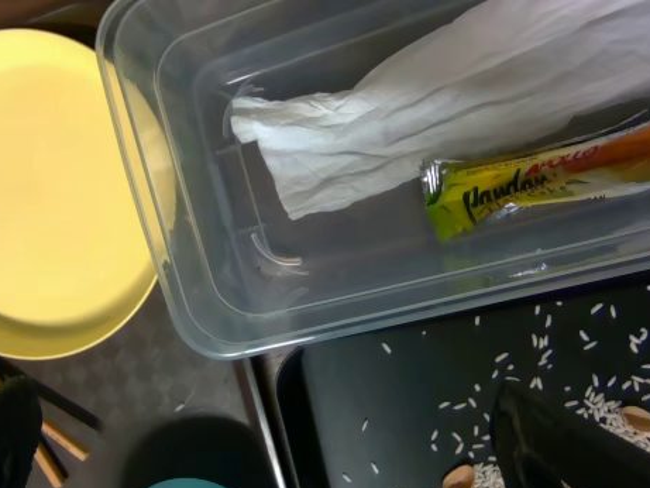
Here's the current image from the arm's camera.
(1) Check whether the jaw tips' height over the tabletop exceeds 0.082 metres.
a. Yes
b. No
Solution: a
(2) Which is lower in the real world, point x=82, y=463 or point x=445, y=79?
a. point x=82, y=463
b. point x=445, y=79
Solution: a
